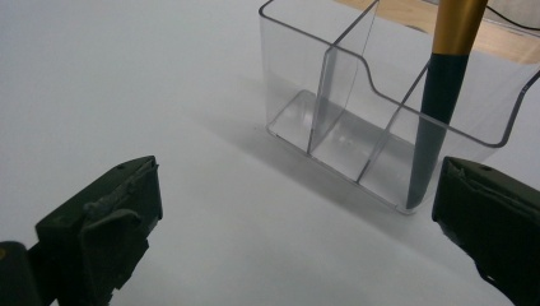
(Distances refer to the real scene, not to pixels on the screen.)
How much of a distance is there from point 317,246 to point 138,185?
0.435 feet

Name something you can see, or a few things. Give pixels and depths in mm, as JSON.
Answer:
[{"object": "organizer", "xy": [344, 120], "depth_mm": 156}, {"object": "brush", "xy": [440, 96], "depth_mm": 143}]

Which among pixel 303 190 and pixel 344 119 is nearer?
pixel 344 119

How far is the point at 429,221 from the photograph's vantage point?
18.6 centimetres

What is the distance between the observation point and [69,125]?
23.5 centimetres

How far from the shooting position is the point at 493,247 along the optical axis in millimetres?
69

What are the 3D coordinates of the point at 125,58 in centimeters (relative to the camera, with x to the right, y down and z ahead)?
(-14.7, -9.7, 28.1)

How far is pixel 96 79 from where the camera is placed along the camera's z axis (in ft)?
0.867

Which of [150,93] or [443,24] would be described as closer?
[443,24]

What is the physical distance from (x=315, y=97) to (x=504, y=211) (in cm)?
10.7

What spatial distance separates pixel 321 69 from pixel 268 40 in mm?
34

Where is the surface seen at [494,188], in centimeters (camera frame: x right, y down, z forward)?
(5.7, 0.9, 6.9)

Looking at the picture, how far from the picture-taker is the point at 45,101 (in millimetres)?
251

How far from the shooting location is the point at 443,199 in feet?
0.273

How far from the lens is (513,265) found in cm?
6.4

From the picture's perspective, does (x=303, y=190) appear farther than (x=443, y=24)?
Yes

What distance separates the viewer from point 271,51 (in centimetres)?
15.4

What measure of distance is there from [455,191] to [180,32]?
305mm
